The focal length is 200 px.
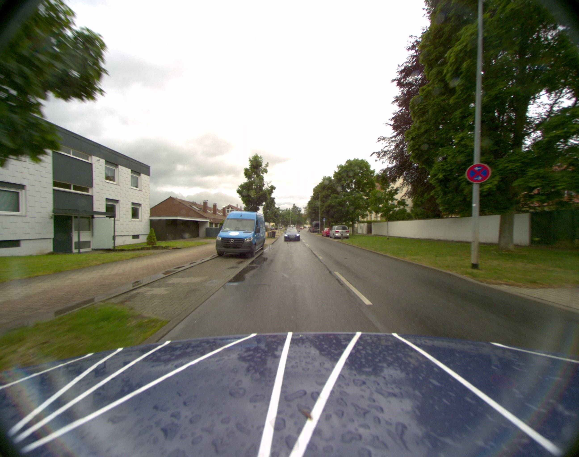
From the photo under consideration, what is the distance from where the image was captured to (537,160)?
6950 mm

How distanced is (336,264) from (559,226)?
38.7 ft

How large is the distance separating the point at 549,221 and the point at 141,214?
28122mm

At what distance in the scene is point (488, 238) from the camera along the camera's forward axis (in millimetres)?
13967

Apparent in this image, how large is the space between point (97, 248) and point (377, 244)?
20026mm

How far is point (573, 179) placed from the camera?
5.93 m

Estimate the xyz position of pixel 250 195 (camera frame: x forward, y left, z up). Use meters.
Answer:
(16.10, 3.14, 2.80)

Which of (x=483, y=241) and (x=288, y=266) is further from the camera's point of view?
(x=483, y=241)

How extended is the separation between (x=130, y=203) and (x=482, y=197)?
22.5 metres

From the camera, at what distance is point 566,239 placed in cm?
1006

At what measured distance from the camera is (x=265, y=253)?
13599 mm

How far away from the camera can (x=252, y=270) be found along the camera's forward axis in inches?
328

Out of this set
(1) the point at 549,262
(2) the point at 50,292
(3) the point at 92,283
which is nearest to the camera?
(2) the point at 50,292

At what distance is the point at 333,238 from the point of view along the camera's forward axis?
27329mm

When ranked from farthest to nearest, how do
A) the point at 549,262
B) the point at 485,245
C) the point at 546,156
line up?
the point at 485,245, the point at 549,262, the point at 546,156

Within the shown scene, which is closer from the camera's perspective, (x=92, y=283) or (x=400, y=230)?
(x=92, y=283)

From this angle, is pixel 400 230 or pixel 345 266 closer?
pixel 345 266

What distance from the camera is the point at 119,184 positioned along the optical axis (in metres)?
15.8

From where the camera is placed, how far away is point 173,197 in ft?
107

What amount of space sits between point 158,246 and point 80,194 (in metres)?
5.52

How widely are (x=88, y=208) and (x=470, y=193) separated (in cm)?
2098

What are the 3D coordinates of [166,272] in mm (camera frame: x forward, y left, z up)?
(7404, 4529, -1513)

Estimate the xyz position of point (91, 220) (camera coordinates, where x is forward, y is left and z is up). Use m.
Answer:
(13.77, 13.46, 0.70)
